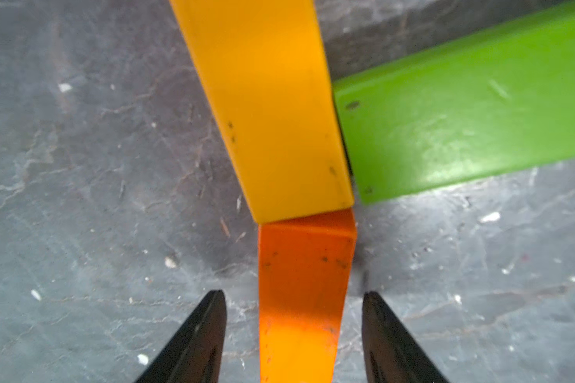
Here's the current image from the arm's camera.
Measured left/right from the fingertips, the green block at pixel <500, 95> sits 1.7 inches to the right.
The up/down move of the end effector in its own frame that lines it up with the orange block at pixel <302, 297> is 0.6 inches up.
